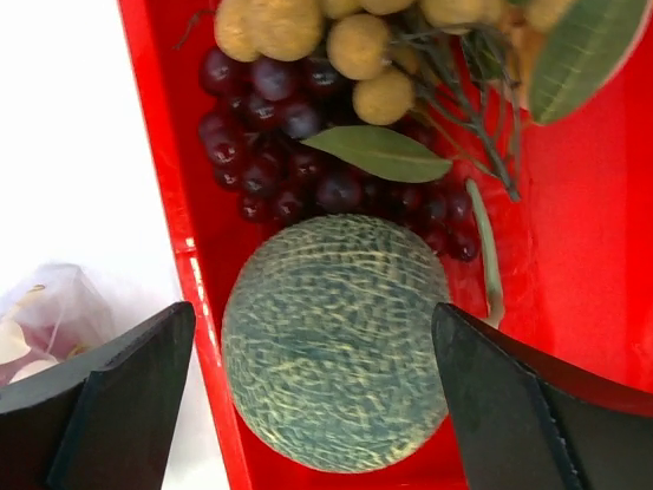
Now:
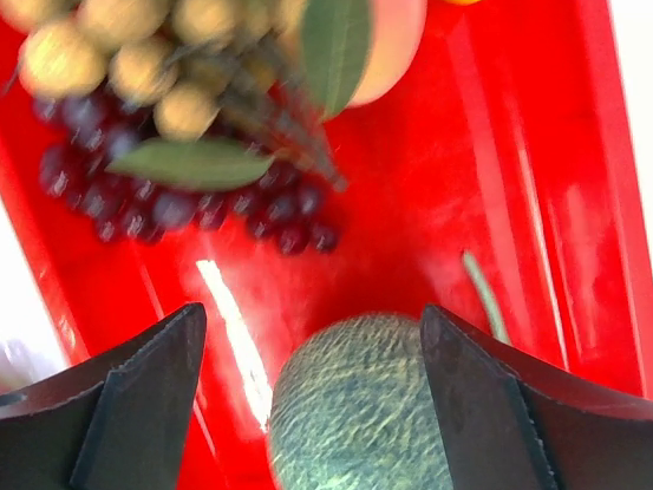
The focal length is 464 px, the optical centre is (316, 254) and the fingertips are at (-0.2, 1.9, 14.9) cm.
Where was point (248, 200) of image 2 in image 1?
[411, 198]
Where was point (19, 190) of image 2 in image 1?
[174, 153]
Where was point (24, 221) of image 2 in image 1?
[173, 187]
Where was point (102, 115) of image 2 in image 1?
[292, 85]
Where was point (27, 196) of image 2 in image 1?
[180, 160]
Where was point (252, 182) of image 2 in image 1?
[429, 179]
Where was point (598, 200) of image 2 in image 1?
out of view
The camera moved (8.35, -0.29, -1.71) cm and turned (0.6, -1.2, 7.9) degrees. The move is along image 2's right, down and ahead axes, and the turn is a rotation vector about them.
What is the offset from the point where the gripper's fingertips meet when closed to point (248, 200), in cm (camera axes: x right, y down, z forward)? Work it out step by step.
In image 1: (411, 198)
Lens distortion: small
Without the rotation = (411, 198) rotated by (-0.6, 1.2, -7.9) degrees = (413, 189)
Parallax in x = 413 - 248 = 165 px
Pixels from centre = 413 - 316 = 97 px
Depth = (focal length * move right - pixels from centre * move ahead) / parallax = (464 * 8.35 - 97 * (-1.71)) / 165 = (3874.4 - (-165.87)) / 165 = 4040.27 / 165 = 24.5 cm
Right of the camera = (x - centre x) * depth / focal length = (248 - 316) * 24.5 / 464 = -3.6 cm
Down from the camera = (y - centre y) * depth / focal length = (200 - 254) * 24.5 / 464 = -2.9 cm
From the fingertips = (right, down, depth) - fingertips = (-3.6, -2.9, 24.5) - (-0.2, 1.9, 14.9) = (-3.4, -4.8, 9.6) cm
Between the fingers? no
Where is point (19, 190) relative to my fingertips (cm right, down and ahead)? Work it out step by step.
In image 1: (174, 153)
Lens distortion: small
Without the rotation = (174, 153) rotated by (-0.6, 1.2, -7.9) degrees = (173, 178)
Parallax in x = 173 - 19 = 154 px
Pixels from centre = 173 - 316 = -143 px
Depth = (focal length * move right - pixels from centre * move ahead) / parallax = (464 * 8.35 - (-143) * (-1.71)) / 154 = (3874.4 - 244.53) / 154 = 3629.87 / 154 = 23.6 cm
Right of the camera ≈ -15.3 cm
Down from the camera ≈ -3.3 cm
From the fingertips = (right, down, depth) - fingertips = (-15.3, -3.3, 23.6) - (-0.2, 1.9, 14.9) = (-15.1, -5.2, 8.7) cm
Between the fingers? no
